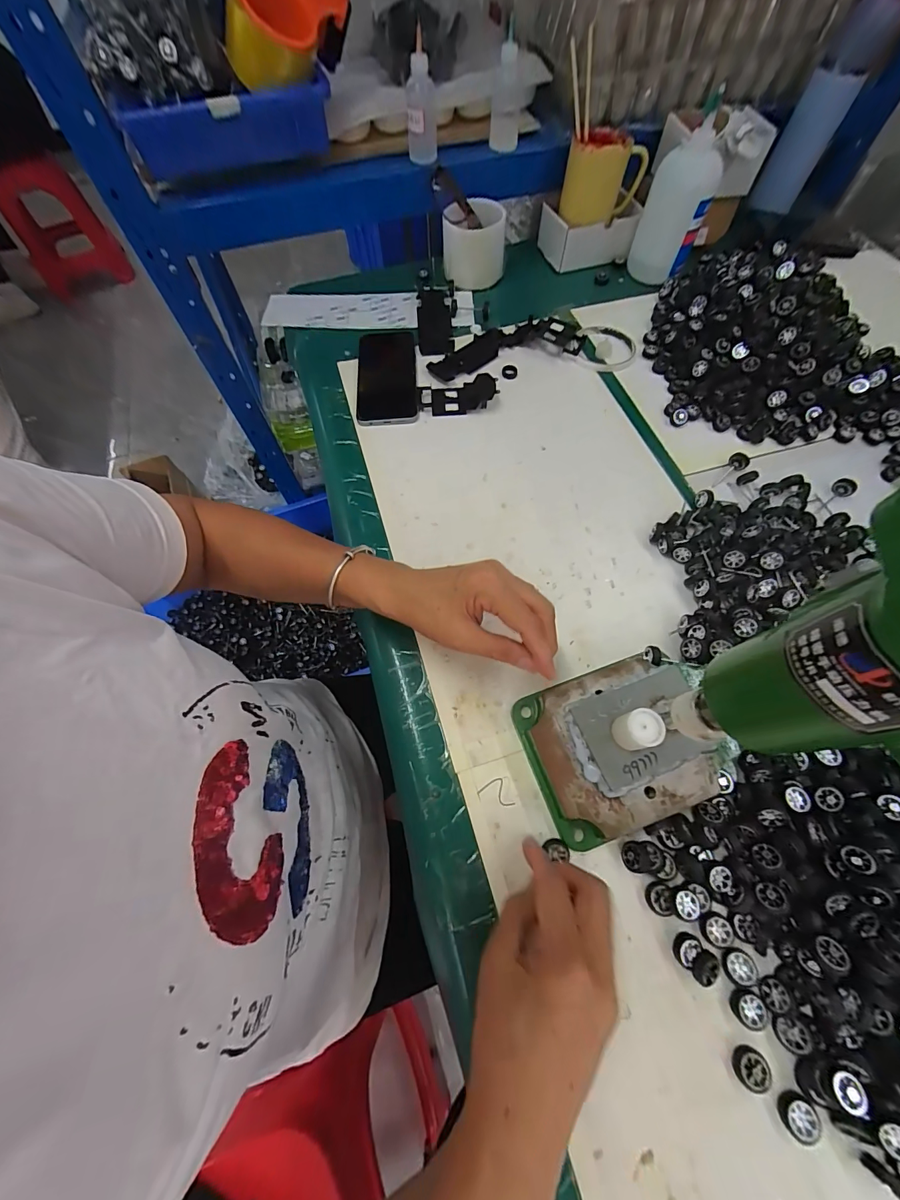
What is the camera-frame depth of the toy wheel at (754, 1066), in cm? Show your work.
Opposite edges: (737, 1046), (766, 1093)
Physical size across the line of sight ≈ 3.4 cm
Apparent size = √((766 - 737)² + (1093 - 1046)²) = 55 px
Focal length ≈ 400 px
Depth = focal length · physical size / apparent size = 400 · 3.4 / 55 = 24.7 cm
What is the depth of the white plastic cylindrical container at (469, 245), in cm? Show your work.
Opposite edges: (474, 198), (474, 291)
Physical size across the line of sight ≈ 13.4 cm
Apparent size = 291 - 198 = 93 px
Depth = focal length · physical size / apparent size = 400 · 13.4 / 93 = 57.6 cm
